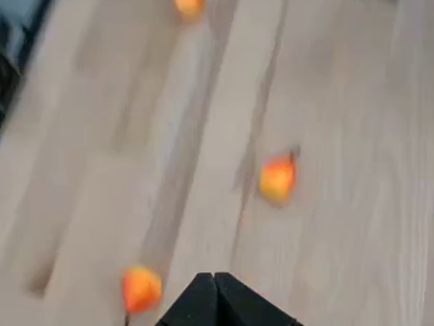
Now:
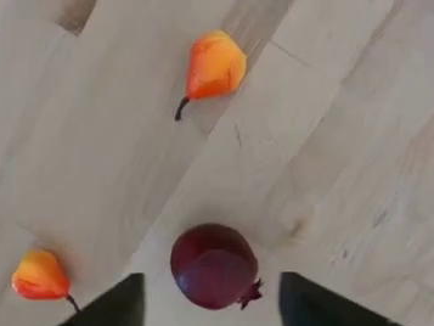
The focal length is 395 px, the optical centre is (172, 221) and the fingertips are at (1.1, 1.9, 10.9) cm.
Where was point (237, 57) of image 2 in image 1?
[153, 278]
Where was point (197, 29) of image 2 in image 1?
[121, 264]
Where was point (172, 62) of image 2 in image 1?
[111, 293]
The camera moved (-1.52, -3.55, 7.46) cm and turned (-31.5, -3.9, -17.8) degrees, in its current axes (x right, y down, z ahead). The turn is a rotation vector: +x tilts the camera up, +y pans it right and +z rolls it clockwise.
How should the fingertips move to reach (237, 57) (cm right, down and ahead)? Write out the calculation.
Same point in image 1: (153, 278)
Lens distortion: small
Without the rotation = (153, 278) rotated by (31.5, 3.9, 17.8) degrees = (198, 50)
Parallax in x = 198 − 237 = -39 px
Pixels from centre = 198 − 172 = 26 px
Depth = (focal length × move right − pixels from centre × move ahead) ÷ parallax = (395 × (-1.52) − 26 × 7.46) ÷ (-39) = (-600.4 − 193.96) ÷ (-39) = -794.36 ÷ (-39) = 20.4 cm
Right of the camera = (x − centre x) × depth ÷ focal length = (237 − 172) × 20.4 ÷ 395 = 3.4 cm
Down from the camera = (y − centre y) × depth ÷ focal length = (57 − 221) × 20.4 ÷ 395 = -8.5 cm
From the fingertips = (right, down, depth) − fingertips = (3.4, -8.5, 20.4) − (1.1, 1.9, 10.9) = (2.3, -10.4, 9.5) cm
Is that point where the fingertips would close? no
